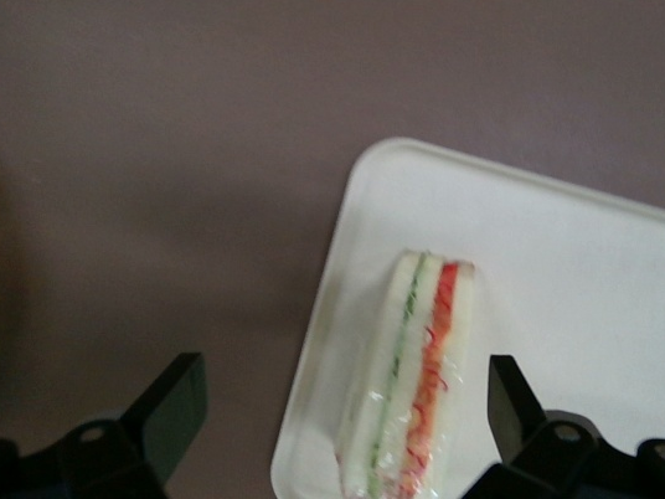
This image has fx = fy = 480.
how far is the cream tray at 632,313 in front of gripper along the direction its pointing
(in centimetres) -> 14.5 cm
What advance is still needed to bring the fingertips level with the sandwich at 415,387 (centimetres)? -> 6.9 cm
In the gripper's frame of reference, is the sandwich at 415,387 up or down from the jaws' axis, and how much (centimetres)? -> 5.0 cm down
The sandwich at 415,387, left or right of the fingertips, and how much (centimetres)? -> 2.7 cm right
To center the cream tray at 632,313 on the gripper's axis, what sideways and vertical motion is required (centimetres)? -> 17.4 cm right; 4.2 cm down
